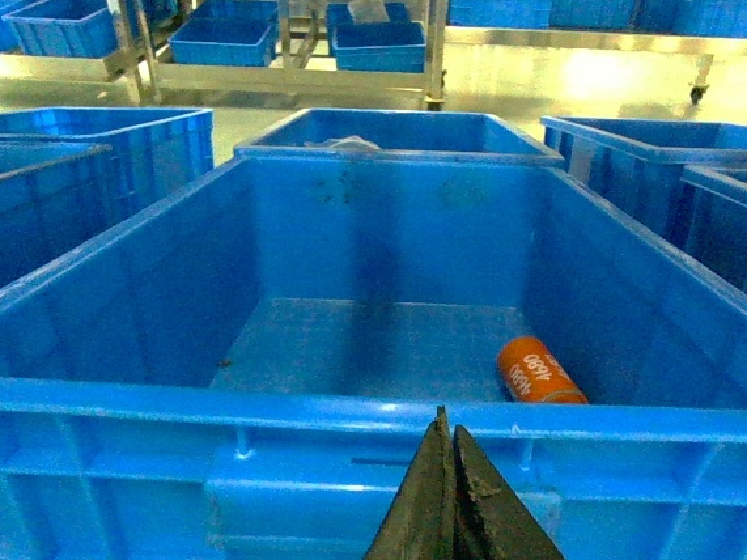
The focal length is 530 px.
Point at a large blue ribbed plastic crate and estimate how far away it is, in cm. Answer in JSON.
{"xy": [410, 135], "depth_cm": 95.2}
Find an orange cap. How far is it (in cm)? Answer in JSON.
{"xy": [533, 373], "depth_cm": 40.1}
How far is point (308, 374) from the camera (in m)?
0.466
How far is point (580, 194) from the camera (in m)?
0.424
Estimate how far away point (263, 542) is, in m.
0.161
